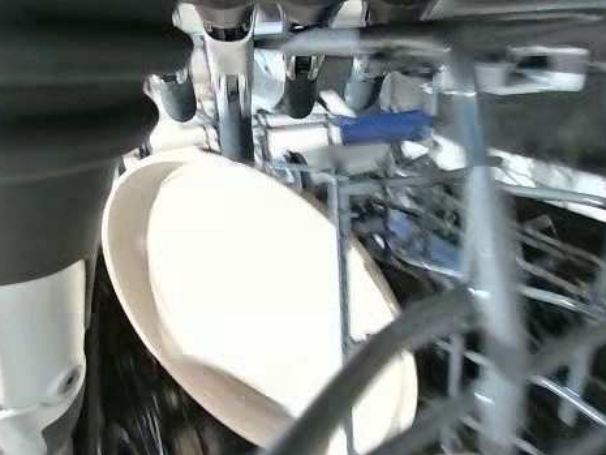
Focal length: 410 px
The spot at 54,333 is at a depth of 71 mm.
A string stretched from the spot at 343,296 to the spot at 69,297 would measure 99 mm.
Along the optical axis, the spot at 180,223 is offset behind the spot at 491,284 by 170 mm.
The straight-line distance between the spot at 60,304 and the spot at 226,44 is 84 mm.
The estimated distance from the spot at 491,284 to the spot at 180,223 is 205 mm.
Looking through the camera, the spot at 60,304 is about 69 mm away.
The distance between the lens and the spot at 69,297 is 70 mm.
